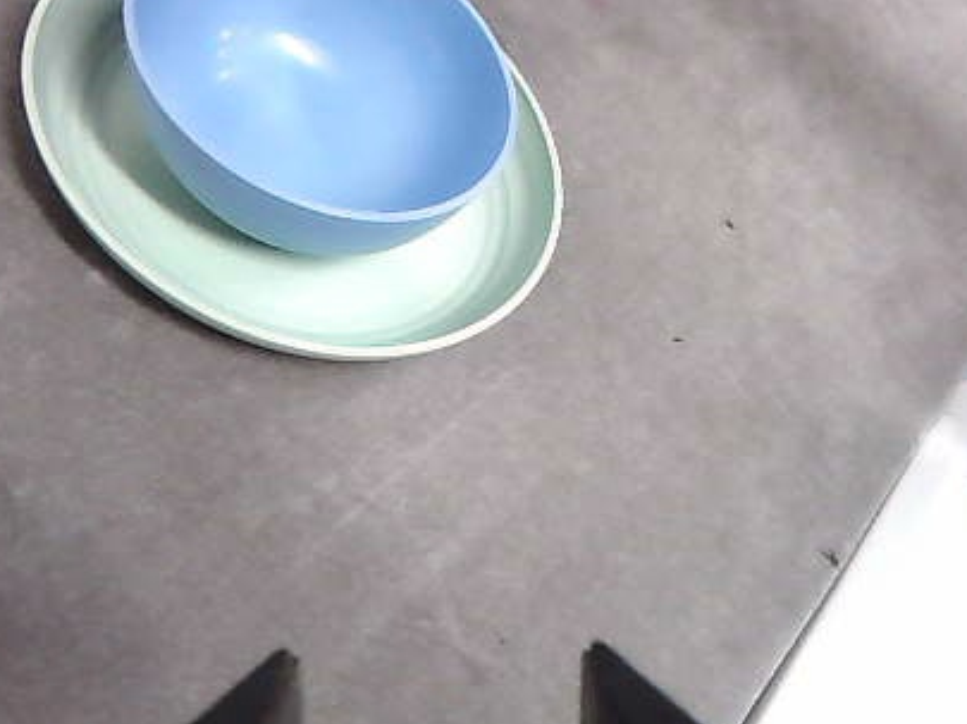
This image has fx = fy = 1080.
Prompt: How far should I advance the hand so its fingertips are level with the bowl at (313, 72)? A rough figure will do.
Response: 0.35 meters

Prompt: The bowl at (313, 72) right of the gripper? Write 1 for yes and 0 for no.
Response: 0

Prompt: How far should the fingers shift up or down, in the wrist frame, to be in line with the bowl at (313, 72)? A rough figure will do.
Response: 0.05 meters up

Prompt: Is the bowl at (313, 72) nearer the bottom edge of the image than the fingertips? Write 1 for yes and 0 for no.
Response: 0

